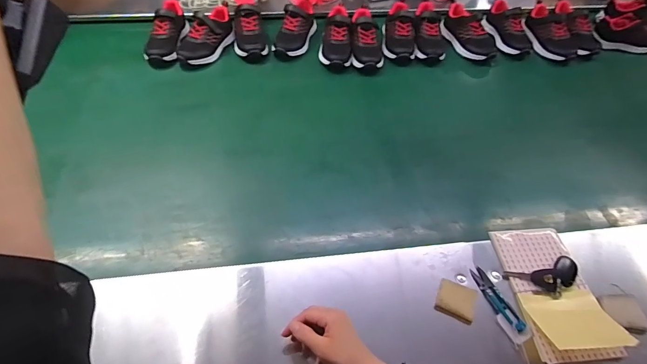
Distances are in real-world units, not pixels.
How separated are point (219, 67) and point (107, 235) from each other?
493 mm

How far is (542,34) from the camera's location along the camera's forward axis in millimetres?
1014

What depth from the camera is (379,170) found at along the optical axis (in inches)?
29.51

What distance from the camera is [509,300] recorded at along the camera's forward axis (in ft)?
1.81

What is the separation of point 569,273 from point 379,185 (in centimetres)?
34.6

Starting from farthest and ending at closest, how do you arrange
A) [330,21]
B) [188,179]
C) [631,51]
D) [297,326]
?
1. [631,51]
2. [330,21]
3. [188,179]
4. [297,326]

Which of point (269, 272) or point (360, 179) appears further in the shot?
point (360, 179)

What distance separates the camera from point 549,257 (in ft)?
1.97

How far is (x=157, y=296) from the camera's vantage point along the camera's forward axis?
52.7cm

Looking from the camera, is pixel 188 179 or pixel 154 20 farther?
pixel 154 20

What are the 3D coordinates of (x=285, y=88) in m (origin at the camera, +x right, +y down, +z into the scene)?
(-0.091, -0.222, 0.847)

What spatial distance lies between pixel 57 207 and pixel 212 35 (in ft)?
1.77

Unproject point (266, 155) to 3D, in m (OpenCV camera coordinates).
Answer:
(-0.120, -0.055, 0.742)

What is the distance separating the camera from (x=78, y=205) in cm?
60.0

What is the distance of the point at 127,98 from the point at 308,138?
16.35 inches

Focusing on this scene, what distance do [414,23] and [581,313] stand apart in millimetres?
780

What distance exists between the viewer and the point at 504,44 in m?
1.01

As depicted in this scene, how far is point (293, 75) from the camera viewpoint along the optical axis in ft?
2.88

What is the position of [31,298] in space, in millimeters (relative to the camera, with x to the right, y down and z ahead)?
(-137, 55, 163)

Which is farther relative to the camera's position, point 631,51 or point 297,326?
point 631,51

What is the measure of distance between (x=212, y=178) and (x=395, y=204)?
1.197 feet

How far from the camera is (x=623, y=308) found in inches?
21.74

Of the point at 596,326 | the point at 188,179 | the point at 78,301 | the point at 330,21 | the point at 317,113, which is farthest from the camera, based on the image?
the point at 330,21
